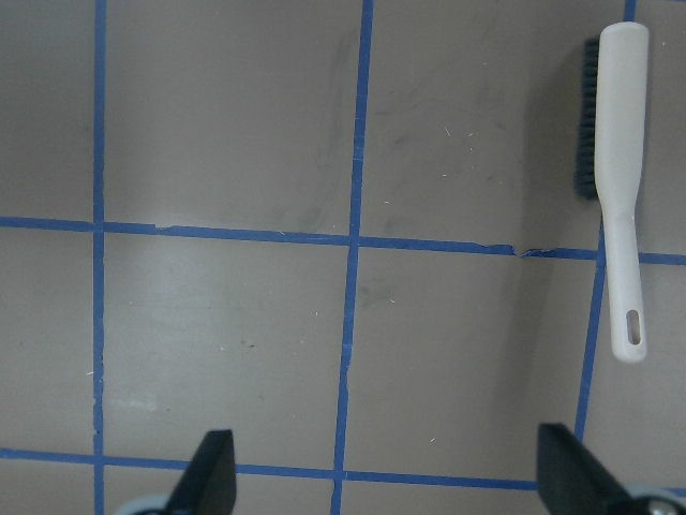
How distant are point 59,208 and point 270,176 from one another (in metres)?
0.203

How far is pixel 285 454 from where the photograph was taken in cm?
50.1

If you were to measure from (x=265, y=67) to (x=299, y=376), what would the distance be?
0.293 m

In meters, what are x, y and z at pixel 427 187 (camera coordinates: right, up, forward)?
(0.077, 0.067, 0.464)

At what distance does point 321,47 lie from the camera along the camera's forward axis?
44.9 cm

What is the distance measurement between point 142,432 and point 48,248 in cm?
20.3

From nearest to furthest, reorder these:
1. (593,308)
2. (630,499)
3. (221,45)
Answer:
(630,499) → (221,45) → (593,308)

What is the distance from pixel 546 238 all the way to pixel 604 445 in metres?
0.219

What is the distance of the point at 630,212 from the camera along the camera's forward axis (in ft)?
1.344

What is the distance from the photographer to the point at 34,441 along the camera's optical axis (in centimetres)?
50.2

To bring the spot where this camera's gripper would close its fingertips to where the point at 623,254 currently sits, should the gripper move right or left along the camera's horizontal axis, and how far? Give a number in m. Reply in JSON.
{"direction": "right", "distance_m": 0.215}

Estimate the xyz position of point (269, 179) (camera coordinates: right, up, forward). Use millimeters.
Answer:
(-70, 74, 465)

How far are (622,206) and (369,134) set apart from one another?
8.80 inches

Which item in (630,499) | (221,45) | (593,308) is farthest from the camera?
(593,308)

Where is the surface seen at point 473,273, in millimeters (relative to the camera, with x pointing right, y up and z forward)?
(123, -13, 475)

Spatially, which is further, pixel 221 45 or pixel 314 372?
pixel 314 372

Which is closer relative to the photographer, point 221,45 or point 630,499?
point 630,499

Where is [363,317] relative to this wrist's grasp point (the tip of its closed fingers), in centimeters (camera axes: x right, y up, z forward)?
(0.7, 0.2, 32.1)

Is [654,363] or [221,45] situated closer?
[221,45]

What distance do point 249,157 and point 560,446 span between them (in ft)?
1.279

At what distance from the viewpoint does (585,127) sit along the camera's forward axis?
17.92 inches

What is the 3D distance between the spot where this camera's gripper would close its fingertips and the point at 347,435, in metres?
0.357

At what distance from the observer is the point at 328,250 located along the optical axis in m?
0.473

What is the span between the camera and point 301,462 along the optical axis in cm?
50.2

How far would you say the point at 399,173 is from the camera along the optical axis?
1.519ft

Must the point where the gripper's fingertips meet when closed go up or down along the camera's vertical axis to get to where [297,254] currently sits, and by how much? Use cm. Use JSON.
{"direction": "up", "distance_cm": 6.2}

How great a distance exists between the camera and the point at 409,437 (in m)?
0.497
